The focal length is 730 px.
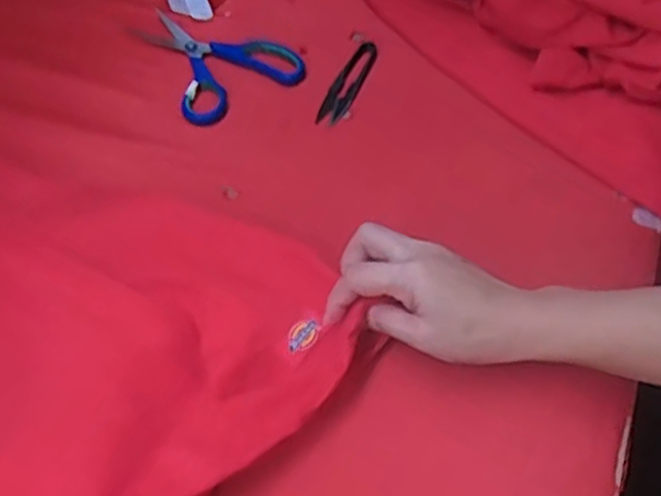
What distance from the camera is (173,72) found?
66.0 cm

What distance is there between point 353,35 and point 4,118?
310 mm

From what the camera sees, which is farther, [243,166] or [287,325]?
[243,166]

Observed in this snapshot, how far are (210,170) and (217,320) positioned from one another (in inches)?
5.92

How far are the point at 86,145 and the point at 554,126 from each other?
37.8 cm

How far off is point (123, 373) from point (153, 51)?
0.341 metres

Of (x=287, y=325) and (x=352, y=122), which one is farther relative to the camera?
(x=352, y=122)

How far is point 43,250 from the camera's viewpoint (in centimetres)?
51.5

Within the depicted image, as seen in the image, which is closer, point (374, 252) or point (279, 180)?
point (374, 252)

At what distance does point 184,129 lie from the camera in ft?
2.014

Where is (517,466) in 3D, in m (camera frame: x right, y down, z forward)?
(0.114, 0.133, 0.443)

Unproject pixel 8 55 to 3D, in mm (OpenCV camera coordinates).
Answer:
(-299, -179, 697)

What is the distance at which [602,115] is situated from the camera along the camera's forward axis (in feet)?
1.864

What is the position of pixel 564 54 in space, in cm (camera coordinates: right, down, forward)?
(19.0, -15.7, 58.9)

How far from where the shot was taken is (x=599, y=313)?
41.3cm

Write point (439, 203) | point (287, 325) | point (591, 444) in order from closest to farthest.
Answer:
point (591, 444), point (287, 325), point (439, 203)

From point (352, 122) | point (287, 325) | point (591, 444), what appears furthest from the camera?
point (352, 122)

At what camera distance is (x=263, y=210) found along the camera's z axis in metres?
0.551

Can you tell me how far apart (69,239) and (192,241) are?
0.281 ft

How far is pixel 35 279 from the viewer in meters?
0.501

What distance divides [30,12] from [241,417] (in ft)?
1.645

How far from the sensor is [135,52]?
684mm

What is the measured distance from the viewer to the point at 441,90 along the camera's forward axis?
626mm
